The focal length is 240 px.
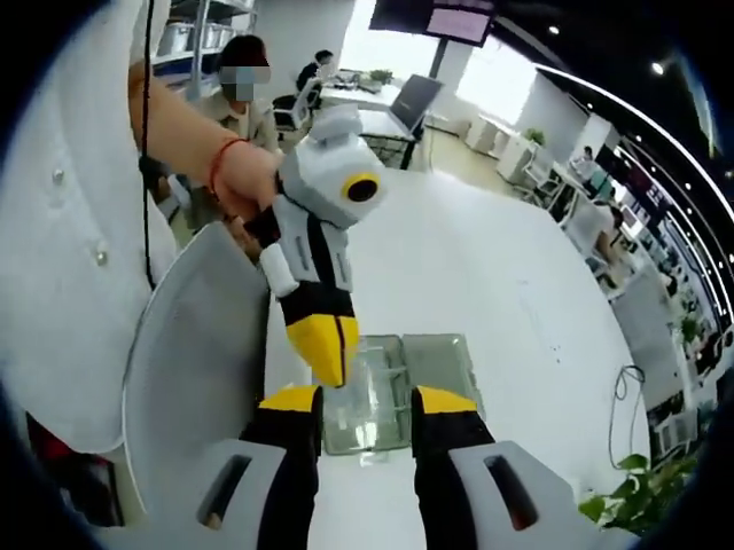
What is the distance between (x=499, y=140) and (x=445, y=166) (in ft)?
6.547

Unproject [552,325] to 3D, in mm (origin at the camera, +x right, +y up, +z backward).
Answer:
(462, -115, -472)

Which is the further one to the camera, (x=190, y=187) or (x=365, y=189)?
(x=190, y=187)

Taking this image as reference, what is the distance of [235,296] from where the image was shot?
316 mm

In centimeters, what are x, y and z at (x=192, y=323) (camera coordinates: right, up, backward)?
(-21.4, -5.3, -23.6)

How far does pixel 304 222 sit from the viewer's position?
0.166 meters

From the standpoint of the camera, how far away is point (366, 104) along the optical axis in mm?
1672

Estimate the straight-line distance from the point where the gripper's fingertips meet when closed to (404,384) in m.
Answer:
0.207

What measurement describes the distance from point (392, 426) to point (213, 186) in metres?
0.364

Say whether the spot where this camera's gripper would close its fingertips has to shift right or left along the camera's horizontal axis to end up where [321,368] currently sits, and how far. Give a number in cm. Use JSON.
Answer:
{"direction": "left", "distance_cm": 3.3}

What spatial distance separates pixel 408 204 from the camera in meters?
0.644

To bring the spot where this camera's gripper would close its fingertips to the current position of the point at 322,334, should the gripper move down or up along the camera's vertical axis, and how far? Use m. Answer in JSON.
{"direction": "up", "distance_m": 0.029}

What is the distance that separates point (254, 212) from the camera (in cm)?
19.5

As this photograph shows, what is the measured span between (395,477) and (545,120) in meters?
6.452

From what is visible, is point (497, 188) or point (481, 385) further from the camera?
point (497, 188)

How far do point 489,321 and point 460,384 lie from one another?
175 millimetres

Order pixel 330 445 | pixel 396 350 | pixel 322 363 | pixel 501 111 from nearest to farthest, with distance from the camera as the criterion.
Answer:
pixel 322 363 < pixel 330 445 < pixel 396 350 < pixel 501 111

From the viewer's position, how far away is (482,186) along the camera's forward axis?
9.040 ft

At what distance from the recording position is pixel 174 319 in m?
0.213

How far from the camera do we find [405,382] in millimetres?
307

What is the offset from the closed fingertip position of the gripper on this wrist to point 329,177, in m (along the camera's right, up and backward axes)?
(-0.029, 0.129, -0.022)

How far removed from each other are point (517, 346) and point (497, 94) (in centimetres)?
542.0

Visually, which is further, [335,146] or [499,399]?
[499,399]

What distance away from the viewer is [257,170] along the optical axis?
6.55 inches

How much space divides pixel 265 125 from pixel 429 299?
96.5cm

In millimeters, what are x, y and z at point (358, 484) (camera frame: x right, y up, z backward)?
(-12, -266, -233)

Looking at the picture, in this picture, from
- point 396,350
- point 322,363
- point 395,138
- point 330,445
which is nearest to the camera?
point 322,363
